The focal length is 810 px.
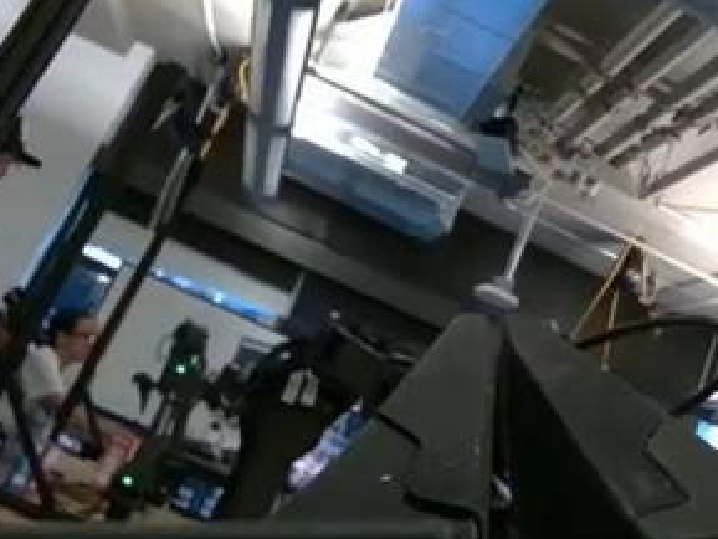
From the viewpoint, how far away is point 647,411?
0.075 metres

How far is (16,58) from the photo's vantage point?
0.774m

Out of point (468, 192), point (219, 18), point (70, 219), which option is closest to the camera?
point (70, 219)

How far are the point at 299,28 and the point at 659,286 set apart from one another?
2490 millimetres

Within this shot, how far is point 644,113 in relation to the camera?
3246mm

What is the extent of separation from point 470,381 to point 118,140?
12.551ft

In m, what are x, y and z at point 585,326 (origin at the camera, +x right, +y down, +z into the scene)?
(1.288, 0.323, 4.516)

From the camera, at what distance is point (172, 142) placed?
3630 mm

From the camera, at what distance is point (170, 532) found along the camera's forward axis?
0.122 feet

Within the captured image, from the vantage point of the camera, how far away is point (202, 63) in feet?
13.408

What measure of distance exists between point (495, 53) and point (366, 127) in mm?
1356

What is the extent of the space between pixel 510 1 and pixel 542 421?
8.749ft

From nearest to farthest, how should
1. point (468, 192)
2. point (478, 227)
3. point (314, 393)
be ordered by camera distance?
point (314, 393), point (468, 192), point (478, 227)

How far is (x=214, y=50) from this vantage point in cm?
397.9

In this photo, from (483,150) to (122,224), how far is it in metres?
1.718

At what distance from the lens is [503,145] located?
148.96 inches

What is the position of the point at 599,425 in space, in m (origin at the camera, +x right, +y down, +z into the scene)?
(0.022, 0.014, 0.072)

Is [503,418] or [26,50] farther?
[26,50]

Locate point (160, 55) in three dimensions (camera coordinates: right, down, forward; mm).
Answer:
(-974, -1061, 4056)

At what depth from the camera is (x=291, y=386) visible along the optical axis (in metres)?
0.733

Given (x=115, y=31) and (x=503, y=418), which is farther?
(x=115, y=31)

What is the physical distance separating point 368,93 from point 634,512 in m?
3.942

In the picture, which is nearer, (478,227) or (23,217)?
(23,217)
